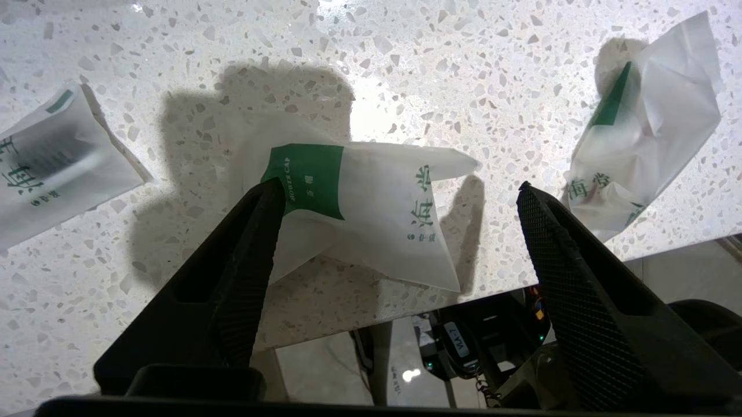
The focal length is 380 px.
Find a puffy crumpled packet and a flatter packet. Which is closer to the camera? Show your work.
Puffy crumpled packet: at (643, 121), depth ≈ 14.4 cm
Flatter packet: at (52, 162), depth ≈ 11.9 cm
Comparison: 11.9 < 14.4
Closer: flatter packet
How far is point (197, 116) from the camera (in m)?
0.14
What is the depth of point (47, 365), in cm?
14.7
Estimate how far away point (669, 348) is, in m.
0.07
